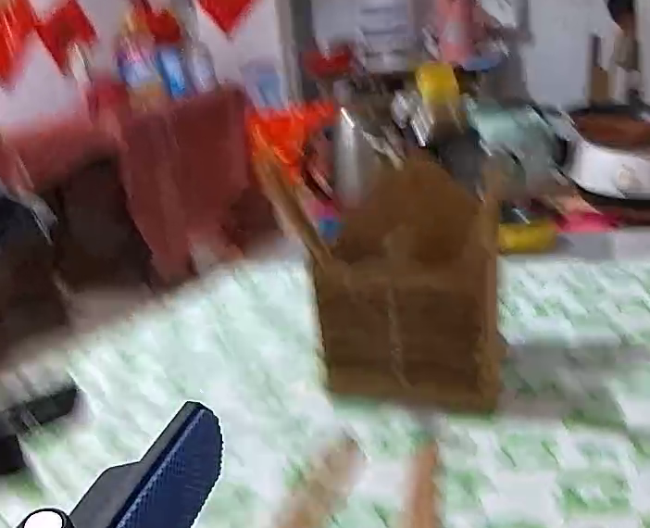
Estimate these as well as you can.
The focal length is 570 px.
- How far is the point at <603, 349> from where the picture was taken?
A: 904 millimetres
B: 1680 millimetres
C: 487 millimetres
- C
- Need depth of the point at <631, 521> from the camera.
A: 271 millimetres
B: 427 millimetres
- A
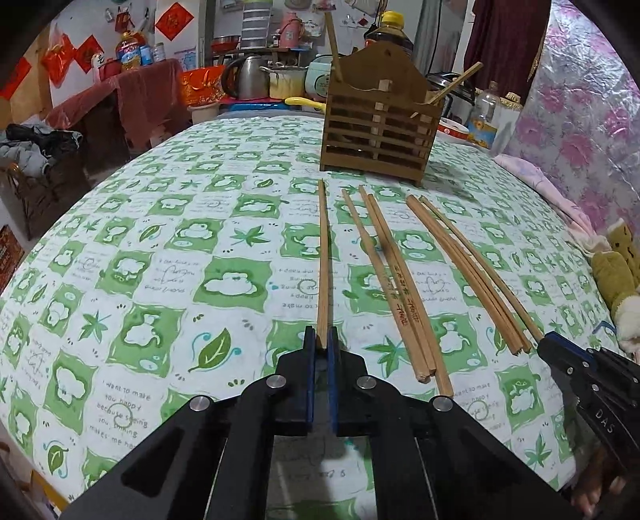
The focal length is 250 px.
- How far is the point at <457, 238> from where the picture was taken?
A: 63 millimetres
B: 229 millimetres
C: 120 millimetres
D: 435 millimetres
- B
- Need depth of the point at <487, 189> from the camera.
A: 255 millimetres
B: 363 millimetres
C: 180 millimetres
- B
